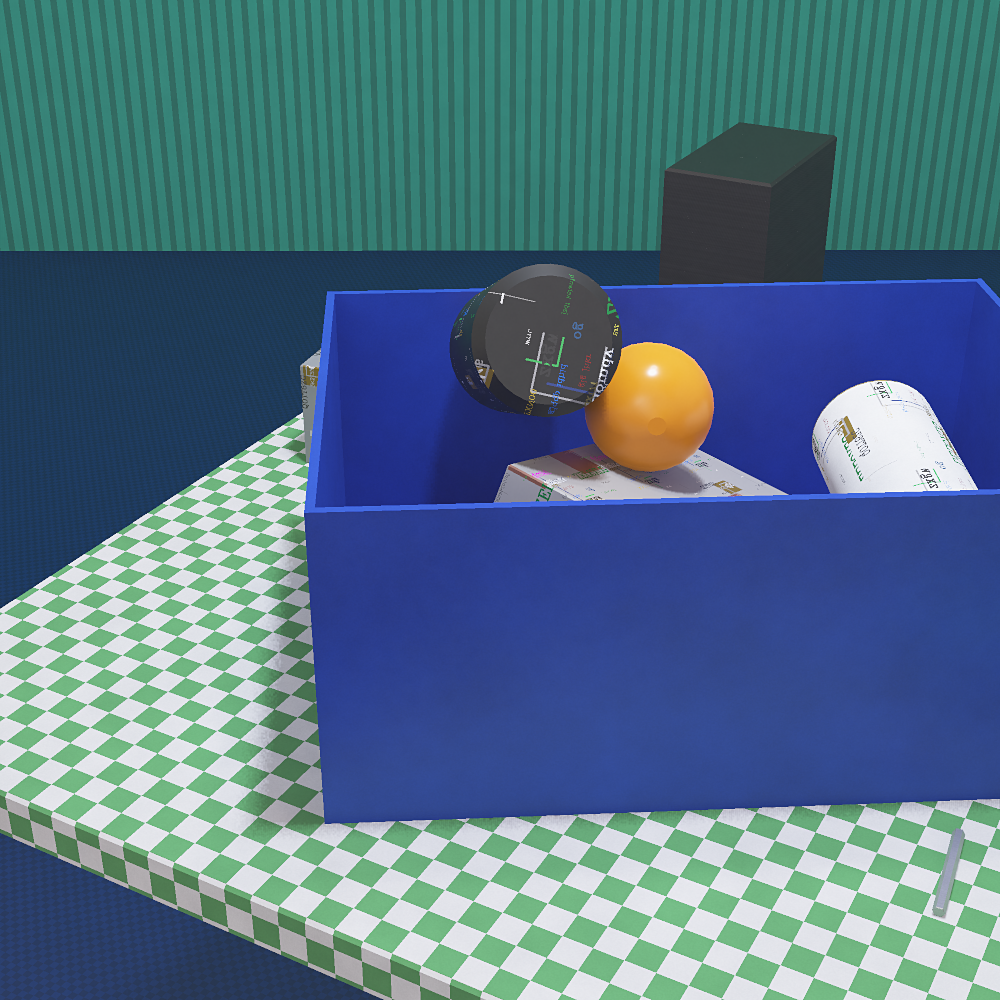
Pixel (362,960) appears at a camera distance of 0.69 meters.
The depth at the jar at (537,342) is 0.74 meters.
Measured in 3D, the distance from the jar at (537,342) to pixel (989,557) is 0.23 meters.
The camera sees pixel (815,20) at a depth of 3.49 meters.
Between pixel (989,557) and pixel (582,431), the lens is nearest to pixel (989,557).
Relative to the camera, pixel (757,335) sits at a depth of 0.92 meters.
